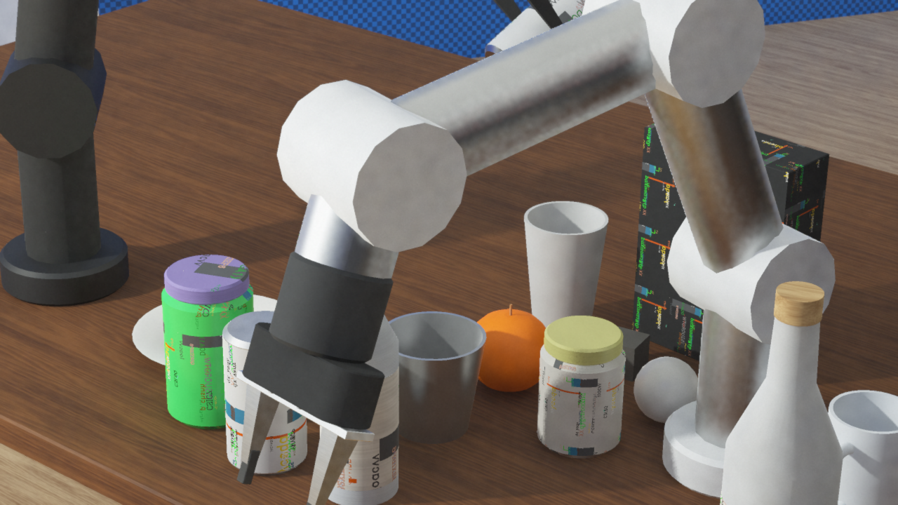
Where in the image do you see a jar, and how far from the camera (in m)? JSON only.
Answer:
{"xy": [581, 386], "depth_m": 1.560}

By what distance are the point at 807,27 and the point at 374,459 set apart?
375.8 cm

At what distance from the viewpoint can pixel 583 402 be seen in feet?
5.137

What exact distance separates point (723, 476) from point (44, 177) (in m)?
0.815

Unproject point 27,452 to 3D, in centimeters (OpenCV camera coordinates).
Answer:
(-36.1, 17.1, 163.6)

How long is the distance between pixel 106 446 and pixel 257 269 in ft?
1.187

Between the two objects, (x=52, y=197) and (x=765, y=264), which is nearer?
(x=765, y=264)

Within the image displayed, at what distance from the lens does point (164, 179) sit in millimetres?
2127

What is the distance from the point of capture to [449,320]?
1.642m

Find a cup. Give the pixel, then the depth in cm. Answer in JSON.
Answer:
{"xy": [437, 381], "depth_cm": 157.6}

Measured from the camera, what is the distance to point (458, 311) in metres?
1.840

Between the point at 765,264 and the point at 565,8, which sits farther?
the point at 565,8

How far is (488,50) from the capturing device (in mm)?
1802

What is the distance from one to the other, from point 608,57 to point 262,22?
1.392 metres

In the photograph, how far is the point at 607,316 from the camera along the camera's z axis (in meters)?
1.835

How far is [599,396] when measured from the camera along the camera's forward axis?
1.566 meters

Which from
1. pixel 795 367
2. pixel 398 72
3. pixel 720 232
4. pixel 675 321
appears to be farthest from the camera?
pixel 398 72

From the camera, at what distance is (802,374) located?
1207mm

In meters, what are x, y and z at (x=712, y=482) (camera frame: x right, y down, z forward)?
(0.211, 0.184, 1.532)
